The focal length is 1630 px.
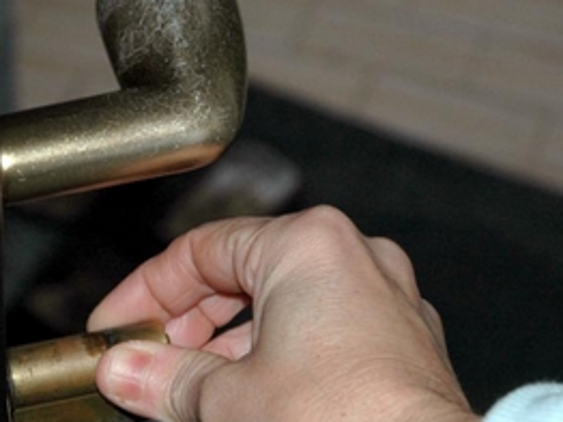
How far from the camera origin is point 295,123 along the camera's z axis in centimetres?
188

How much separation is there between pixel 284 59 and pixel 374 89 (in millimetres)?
114

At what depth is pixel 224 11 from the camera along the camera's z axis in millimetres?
505

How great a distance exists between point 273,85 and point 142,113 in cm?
145

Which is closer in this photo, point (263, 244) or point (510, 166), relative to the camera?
point (263, 244)

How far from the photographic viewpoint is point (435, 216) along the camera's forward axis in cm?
180

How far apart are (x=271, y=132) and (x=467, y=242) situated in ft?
0.83

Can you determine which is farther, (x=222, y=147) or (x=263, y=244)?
(x=263, y=244)

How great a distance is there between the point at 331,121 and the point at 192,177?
28 cm

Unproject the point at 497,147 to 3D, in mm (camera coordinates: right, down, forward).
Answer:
(249, -74, 1911)

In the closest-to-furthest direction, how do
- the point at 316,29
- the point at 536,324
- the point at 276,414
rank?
the point at 276,414
the point at 536,324
the point at 316,29

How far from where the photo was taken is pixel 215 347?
0.70 metres

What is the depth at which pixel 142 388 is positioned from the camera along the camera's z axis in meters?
0.57

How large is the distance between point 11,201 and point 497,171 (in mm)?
1448

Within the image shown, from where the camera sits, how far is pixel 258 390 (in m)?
0.60

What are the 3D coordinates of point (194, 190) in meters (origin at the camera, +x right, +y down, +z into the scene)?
(-0.09, -0.02, 1.66)

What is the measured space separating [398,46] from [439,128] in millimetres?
143

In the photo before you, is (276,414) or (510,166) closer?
(276,414)

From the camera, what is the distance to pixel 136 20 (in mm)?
498

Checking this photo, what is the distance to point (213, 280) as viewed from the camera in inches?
26.7

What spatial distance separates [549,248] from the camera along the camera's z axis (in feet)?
5.89

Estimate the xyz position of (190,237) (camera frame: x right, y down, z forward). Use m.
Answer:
(-0.04, 0.01, 0.67)

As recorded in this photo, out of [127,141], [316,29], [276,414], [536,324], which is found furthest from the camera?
[316,29]
